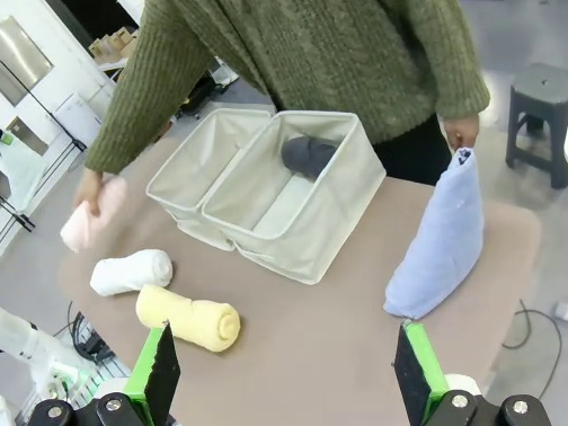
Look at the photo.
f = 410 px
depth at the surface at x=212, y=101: 11.4 feet
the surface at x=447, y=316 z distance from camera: 1.8 feet
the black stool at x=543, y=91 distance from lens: 4.5 feet
